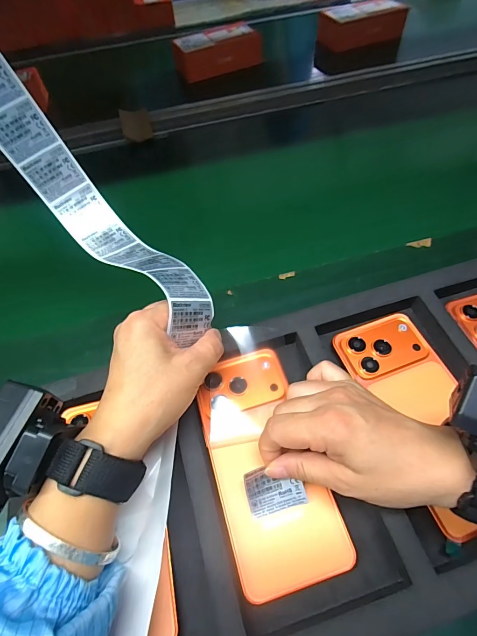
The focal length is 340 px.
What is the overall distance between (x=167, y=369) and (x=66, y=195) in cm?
20.7

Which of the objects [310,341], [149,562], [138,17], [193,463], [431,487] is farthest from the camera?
[138,17]

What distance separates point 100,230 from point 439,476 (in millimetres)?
325

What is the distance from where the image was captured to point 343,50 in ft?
2.75

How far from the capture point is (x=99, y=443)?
0.19 meters

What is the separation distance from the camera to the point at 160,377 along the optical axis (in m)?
0.21

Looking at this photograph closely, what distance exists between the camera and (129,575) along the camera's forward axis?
0.705 feet

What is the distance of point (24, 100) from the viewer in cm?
26.5

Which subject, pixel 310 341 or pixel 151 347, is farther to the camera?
pixel 310 341

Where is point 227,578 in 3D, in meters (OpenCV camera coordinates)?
(-0.007, 0.158, 0.208)

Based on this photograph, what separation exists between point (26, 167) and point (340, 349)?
0.31 metres

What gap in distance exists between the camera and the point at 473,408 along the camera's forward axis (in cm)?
17.3

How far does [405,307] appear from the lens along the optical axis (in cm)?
32.1

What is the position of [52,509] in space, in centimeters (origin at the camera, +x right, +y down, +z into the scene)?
(-9.8, 10.1, 18.0)

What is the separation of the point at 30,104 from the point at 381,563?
42.0 cm

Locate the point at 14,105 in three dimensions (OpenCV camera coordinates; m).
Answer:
(-0.173, -0.164, 0.263)

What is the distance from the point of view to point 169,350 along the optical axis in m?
0.23

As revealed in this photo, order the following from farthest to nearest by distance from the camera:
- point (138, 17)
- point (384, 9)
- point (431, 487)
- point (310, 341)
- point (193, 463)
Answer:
1. point (138, 17)
2. point (384, 9)
3. point (310, 341)
4. point (193, 463)
5. point (431, 487)

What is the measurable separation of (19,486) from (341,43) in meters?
1.06

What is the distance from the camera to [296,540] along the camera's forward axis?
0.23 metres

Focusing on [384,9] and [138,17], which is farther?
[138,17]

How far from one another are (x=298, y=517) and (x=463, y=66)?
90.8 cm
